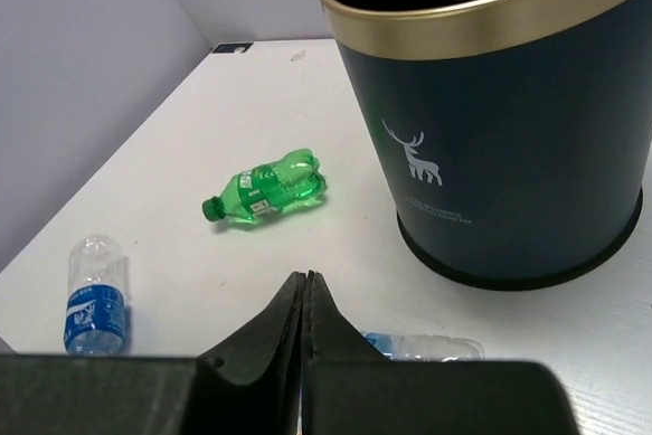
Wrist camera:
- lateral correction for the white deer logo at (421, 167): right
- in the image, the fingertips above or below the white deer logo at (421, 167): below
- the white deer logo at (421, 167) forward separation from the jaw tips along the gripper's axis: 155 mm
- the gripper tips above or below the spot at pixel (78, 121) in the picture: below
